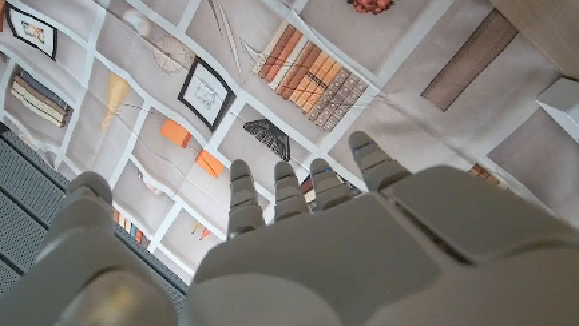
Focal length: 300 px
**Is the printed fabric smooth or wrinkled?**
The printed fabric is wrinkled.

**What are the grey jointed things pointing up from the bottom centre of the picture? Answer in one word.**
Fingers

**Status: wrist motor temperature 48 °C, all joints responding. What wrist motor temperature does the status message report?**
The wrist motor temperature is reported as 48 °C.

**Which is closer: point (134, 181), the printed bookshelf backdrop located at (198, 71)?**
the printed bookshelf backdrop located at (198, 71)

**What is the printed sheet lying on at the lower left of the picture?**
A dark grey perforated surface

